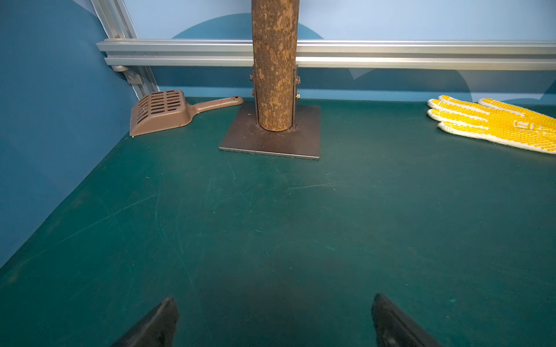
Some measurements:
the metal base plate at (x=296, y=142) sideways correction	3 centimeters right
the metal base plate vert. offset from the tool axis, wrist cam	1 centimeter up
approach-axis distance from the fingertips to the metal base plate	21 centimeters
